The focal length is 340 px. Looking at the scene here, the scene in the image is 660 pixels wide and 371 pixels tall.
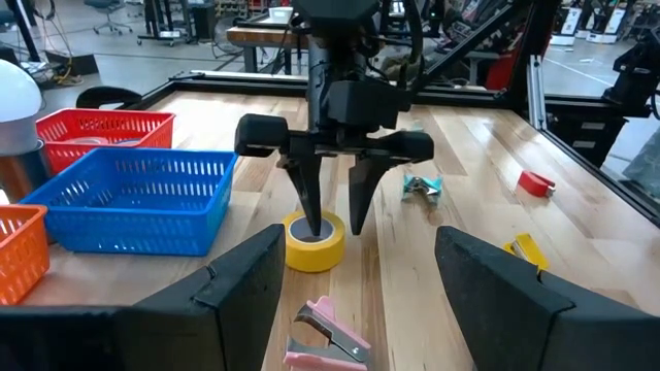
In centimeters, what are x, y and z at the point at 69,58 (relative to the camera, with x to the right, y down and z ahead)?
(-246.4, -122.5, 309.8)

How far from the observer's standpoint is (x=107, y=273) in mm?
285

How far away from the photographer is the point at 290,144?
0.29 m

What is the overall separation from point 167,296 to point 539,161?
0.57 metres

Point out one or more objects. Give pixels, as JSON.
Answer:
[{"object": "yellow ring-shaped tape roll", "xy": [315, 247]}]

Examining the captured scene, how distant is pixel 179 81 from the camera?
74.5 cm

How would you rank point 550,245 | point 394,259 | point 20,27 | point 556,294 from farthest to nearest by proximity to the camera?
point 20,27
point 550,245
point 394,259
point 556,294

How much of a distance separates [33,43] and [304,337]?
4.47 m

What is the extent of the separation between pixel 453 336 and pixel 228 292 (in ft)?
0.77

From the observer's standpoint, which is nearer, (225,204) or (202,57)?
(225,204)

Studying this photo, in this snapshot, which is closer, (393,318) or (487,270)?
(487,270)

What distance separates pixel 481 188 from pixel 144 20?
4886 millimetres

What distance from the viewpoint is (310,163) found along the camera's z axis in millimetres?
298

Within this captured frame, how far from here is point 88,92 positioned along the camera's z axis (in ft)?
1.87

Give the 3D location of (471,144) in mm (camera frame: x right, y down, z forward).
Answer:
(231, -73, 553)

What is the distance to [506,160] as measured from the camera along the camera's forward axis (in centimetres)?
50.8

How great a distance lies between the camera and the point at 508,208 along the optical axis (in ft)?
1.30

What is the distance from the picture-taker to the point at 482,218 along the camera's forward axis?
0.38 m
